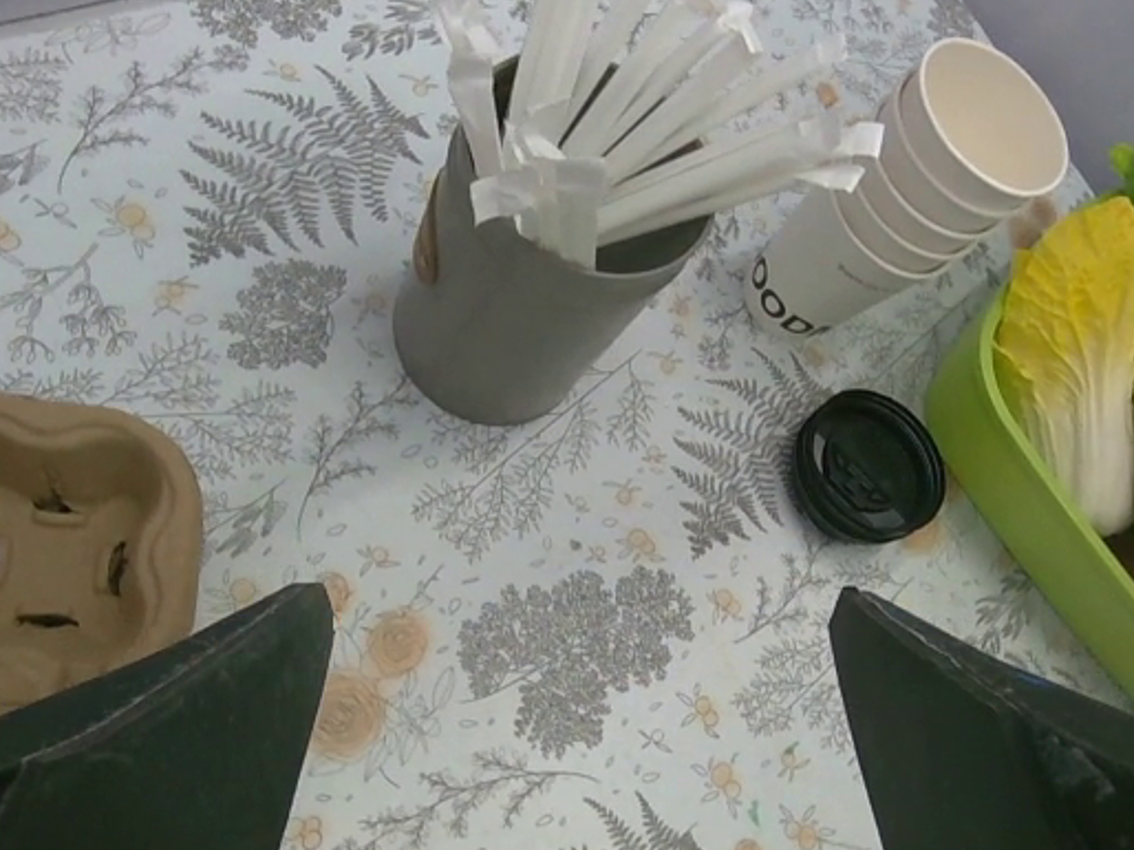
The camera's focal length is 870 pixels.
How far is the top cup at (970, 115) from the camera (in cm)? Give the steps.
Real size: about 8.4 cm
Endpoints: (920, 65), (1046, 191)
Apparent size = sqrt((1046 - 920)^2 + (191 - 65)^2) = 178 px
Depth = focal length * real size / apparent size = 870 * 8.4 / 178 = 41.1 cm
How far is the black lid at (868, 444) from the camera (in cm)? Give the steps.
Real size: about 9.4 cm
Endpoints: (868, 391), (868, 542)
Apparent size = 542 - 391 = 151 px
Depth = focal length * real size / apparent size = 870 * 9.4 / 151 = 54.2 cm
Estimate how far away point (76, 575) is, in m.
0.34
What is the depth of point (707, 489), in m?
0.50
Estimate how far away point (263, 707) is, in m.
0.12
